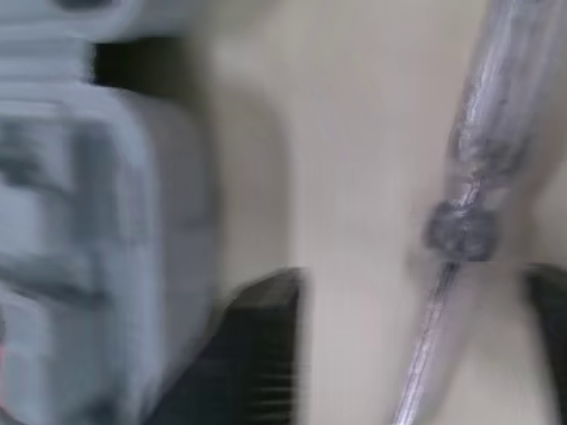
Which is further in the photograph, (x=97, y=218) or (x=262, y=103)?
(x=97, y=218)

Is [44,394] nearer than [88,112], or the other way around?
[88,112]

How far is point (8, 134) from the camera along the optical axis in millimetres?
152

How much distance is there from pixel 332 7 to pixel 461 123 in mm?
32

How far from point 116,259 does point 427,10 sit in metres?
0.089

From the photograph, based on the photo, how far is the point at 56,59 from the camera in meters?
0.130

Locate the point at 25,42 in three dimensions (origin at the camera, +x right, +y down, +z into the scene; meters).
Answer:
(-0.054, -0.036, 0.138)

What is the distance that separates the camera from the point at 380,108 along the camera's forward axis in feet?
0.352

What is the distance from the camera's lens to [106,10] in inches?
4.81

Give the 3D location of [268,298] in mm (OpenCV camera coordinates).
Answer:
(-2, 12, 85)

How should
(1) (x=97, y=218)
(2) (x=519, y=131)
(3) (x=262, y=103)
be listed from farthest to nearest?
(1) (x=97, y=218) > (3) (x=262, y=103) > (2) (x=519, y=131)

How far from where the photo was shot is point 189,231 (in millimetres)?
129

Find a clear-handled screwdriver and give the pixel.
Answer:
[549, 50]

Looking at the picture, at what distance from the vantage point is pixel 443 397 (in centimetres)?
10.8

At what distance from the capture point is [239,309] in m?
0.082

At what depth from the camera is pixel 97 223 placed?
0.145 metres

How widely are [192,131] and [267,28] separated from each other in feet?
0.087

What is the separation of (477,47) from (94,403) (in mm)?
129
